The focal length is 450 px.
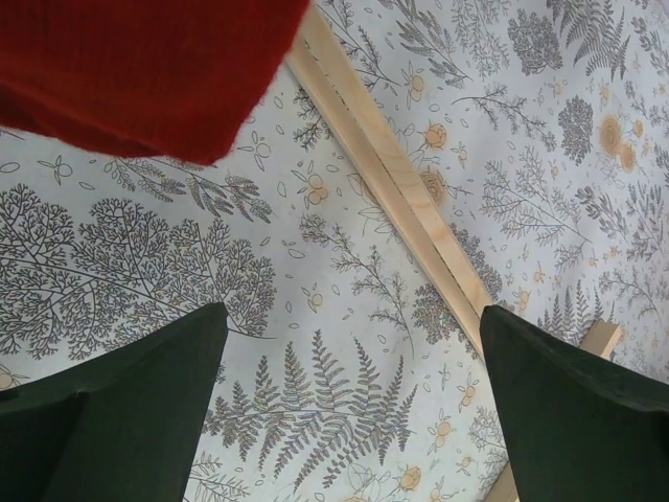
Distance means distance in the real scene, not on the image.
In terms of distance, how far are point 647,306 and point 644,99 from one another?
232mm

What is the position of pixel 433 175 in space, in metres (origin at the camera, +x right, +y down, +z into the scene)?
(0.071, -0.055, 0.321)

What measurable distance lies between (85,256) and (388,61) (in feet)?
0.703

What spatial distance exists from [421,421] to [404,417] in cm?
1.9

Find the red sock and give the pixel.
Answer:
[104,63]

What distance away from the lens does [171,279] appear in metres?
0.237

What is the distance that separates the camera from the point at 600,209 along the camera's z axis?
1.422ft

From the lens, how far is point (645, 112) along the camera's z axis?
1.537 feet

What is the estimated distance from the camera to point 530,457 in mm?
104

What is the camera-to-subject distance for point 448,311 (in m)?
0.336

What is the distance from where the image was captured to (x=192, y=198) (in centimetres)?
24.0

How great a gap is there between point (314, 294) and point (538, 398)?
0.618ft

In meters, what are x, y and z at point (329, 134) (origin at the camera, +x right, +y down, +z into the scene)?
(-0.003, -0.071, 0.277)

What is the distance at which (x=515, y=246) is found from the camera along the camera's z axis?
14.59 inches

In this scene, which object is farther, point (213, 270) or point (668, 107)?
point (668, 107)

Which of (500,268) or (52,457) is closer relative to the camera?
(52,457)

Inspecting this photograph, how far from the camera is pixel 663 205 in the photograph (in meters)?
0.501

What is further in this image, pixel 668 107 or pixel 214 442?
pixel 668 107
